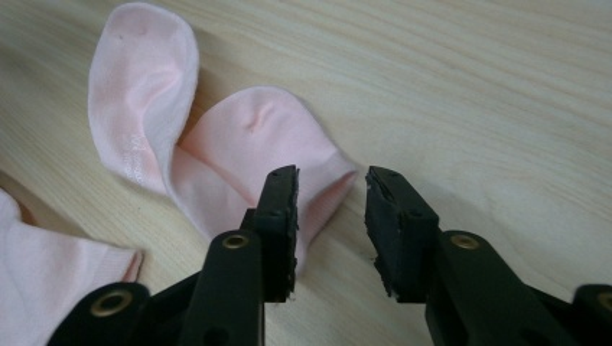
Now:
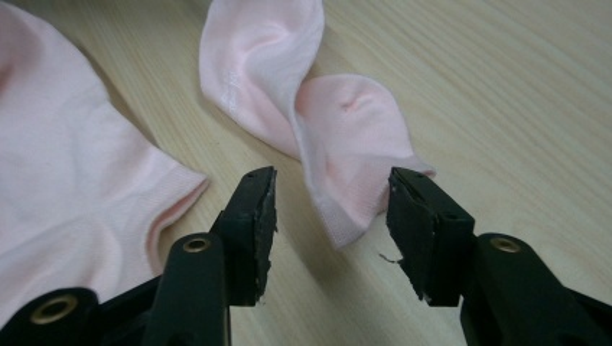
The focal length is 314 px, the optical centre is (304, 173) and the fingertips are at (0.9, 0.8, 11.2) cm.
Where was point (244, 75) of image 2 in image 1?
[145, 136]
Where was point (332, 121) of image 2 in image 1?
[243, 149]
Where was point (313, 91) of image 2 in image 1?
[209, 128]
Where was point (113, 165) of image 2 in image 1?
[48, 276]
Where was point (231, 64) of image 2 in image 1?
[132, 125]
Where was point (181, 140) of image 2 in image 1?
[105, 220]
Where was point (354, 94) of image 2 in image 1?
[253, 110]
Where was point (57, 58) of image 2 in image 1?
out of view
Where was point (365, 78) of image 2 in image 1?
[257, 88]
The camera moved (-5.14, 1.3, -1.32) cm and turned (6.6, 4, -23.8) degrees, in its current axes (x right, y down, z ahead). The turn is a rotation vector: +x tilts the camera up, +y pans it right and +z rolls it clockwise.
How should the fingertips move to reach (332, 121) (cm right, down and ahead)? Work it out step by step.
In image 1: (243, 149)
Lens distortion: small
With the camera's turn undone = (243, 149) rotated by (-6.6, -4, 23.8) degrees = (229, 157)
Shift in x = 229 − 332 = -103 px
Pixels from centre = 229 − 304 = -75 px
Depth = (focal length × move right − pixels from centre × move ahead) / shift = (314 × (-5.14) − (-75) × (-1.32)) / (-103) = (-1613.96 − 99) / (-103) = -1712.96 / (-103) = 16.6 cm
Right of the camera = (x − centre x) × depth / focal length = (332 − 304) × 16.6 / 314 = 1.5 cm
Down from the camera = (y − centre y) × depth / focal length = (121 − 173) × 16.6 / 314 = -2.7 cm
From the fingertips = (right, down, depth) − fingertips = (1.5, -2.7, 16.6) − (0.9, 0.8, 11.2) = (0.6, -3.5, 5.4) cm
Between the fingers? no
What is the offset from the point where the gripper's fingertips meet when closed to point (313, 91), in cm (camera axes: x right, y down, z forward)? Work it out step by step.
In image 1: (209, 128)
Lens distortion: small
With the camera's turn undone = (209, 128) rotated by (-6.6, -4, 23.8) degrees = (206, 124)
Shift in x = 206 − 313 = -107 px
Pixels from centre = 206 − 304 = -98 px
Depth = (focal length × move right − pixels from centre × move ahead) / shift = (314 × (-5.14) − (-98) × (-1.32)) / (-107) = (-1613.96 − 129.36) / (-107) = -1743.32 / (-107) = 16.3 cm
Right of the camera = (x − centre x) × depth / focal length = (313 − 304) × 16.3 / 314 = 0.5 cm
Down from the camera = (y − centre y) × depth / focal length = (91 − 173) × 16.3 / 314 = -4.3 cm
From the fingertips = (right, down, depth) − fingertips = (0.5, -4.3, 16.3) − (0.9, 0.8, 11.2) = (-0.4, -5.1, 5.1) cm
Between the fingers? no
